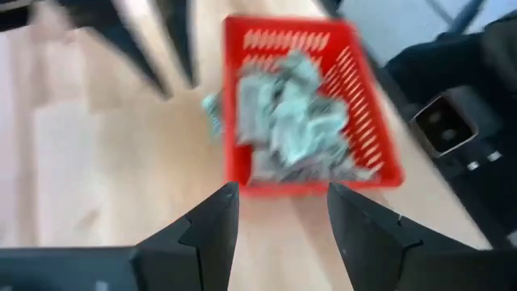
The gap between the jaw tips and the red basket at [261, 40] is about 16.6 cm.
